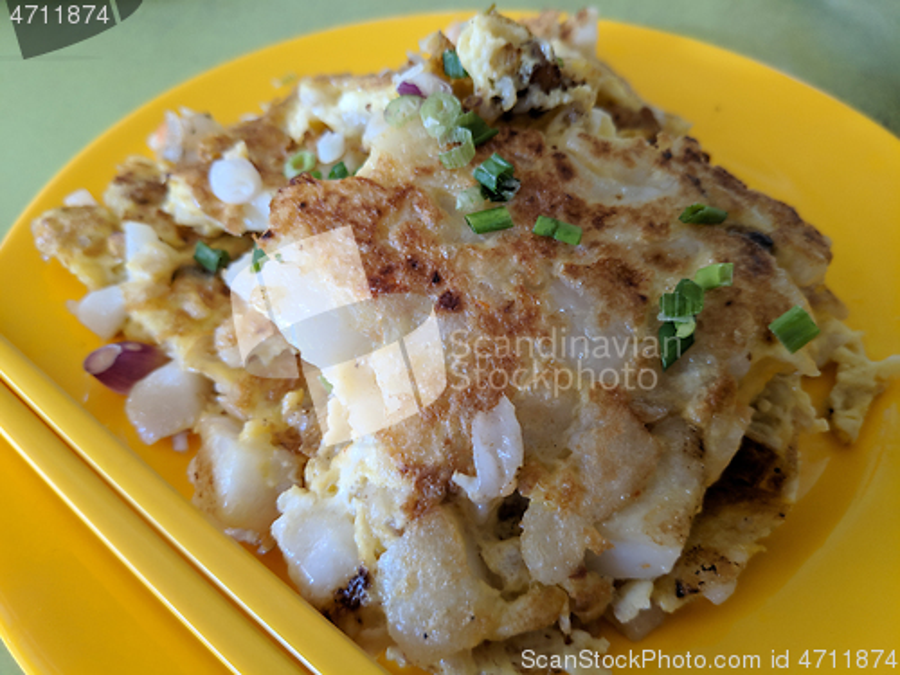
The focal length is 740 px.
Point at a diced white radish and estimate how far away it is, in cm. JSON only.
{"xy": [315, 544], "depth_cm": 12.5}
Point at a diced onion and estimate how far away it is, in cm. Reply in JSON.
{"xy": [123, 364], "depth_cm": 15.8}
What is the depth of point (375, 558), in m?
0.12
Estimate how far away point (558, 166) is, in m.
0.14
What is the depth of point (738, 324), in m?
0.12
